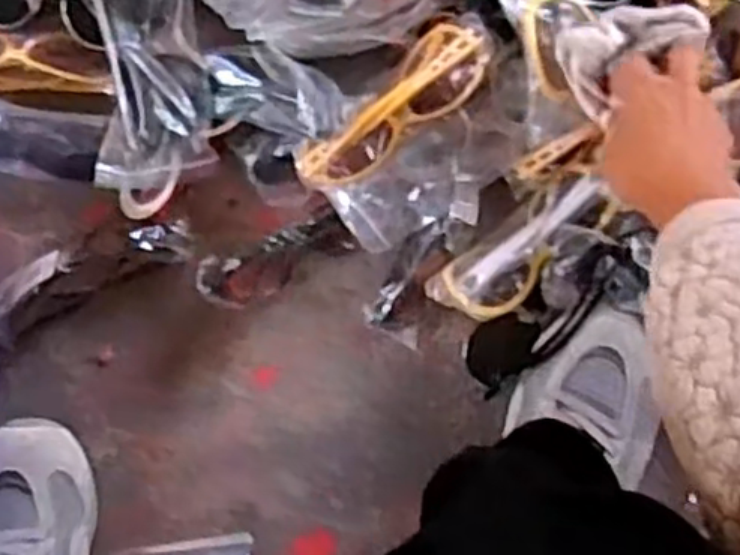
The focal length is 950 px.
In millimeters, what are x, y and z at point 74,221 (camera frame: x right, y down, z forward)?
(-219, -42, 698)

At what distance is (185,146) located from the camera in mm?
666

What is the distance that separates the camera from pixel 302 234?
666mm

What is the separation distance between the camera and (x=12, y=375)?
2.247 feet

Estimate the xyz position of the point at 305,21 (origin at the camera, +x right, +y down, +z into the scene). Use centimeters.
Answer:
(-4.3, -17.0, 62.9)

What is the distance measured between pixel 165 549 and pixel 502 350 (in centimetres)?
27.8

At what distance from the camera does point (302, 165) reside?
640 mm

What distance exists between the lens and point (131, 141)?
66.1 centimetres

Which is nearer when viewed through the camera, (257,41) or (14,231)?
(257,41)

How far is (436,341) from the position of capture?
68.6 cm

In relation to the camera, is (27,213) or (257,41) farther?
(27,213)

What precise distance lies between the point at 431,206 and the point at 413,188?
0.69 inches

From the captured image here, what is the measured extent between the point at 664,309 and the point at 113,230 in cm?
42.4

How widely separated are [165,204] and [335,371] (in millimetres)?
177

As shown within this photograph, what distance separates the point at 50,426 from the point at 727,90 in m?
0.509

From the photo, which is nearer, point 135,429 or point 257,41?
point 257,41

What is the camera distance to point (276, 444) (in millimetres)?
683

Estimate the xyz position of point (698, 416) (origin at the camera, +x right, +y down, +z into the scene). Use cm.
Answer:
(11.9, 5.0, 34.8)

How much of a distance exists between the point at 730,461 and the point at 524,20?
1.186 feet

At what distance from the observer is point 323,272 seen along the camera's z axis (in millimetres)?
694

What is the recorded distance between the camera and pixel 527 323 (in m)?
0.673
